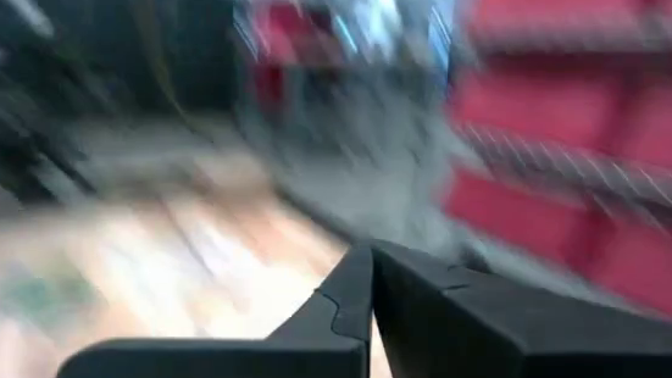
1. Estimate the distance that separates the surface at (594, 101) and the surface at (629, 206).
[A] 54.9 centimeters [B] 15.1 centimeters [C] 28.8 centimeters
C
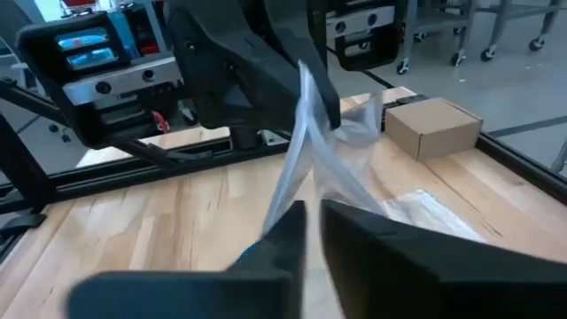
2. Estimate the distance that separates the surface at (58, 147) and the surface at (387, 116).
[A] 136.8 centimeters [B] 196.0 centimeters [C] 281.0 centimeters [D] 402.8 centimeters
C
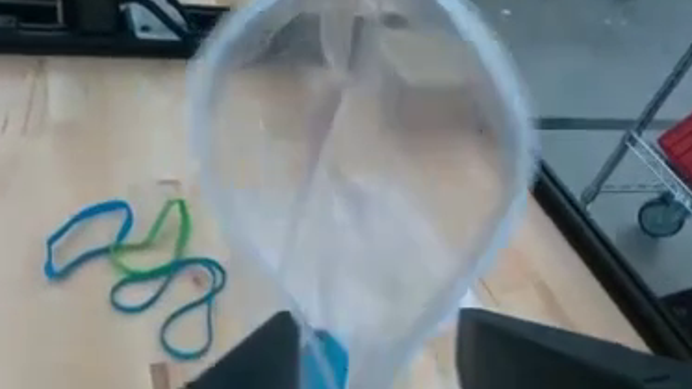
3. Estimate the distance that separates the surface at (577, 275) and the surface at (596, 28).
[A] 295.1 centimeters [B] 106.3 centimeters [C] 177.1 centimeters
A
